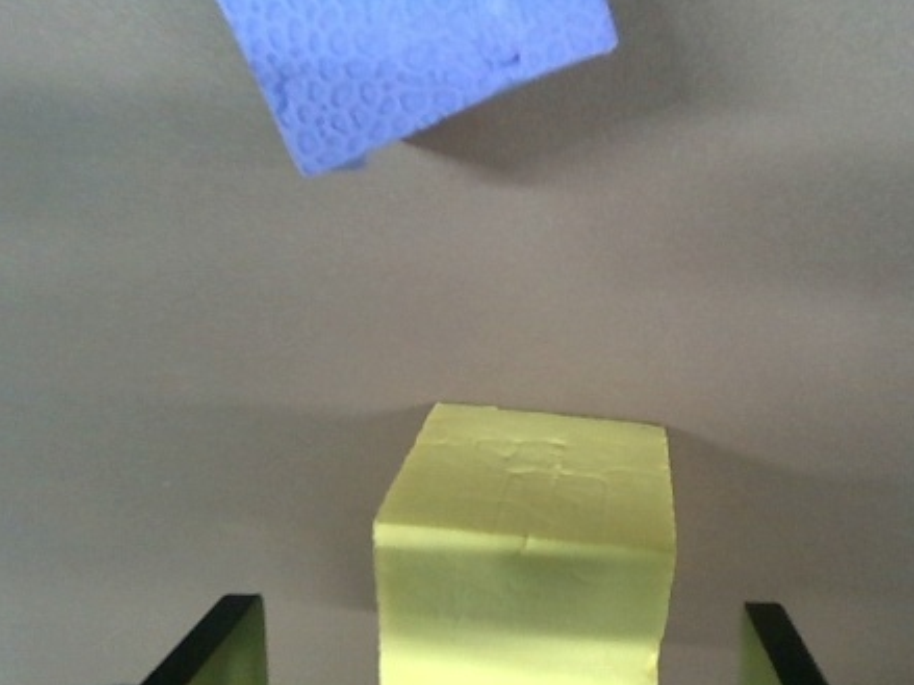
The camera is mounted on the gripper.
What's the distance to the yellow block at x=525, y=611 from the camera position, in cm? Round it. Number only.
17
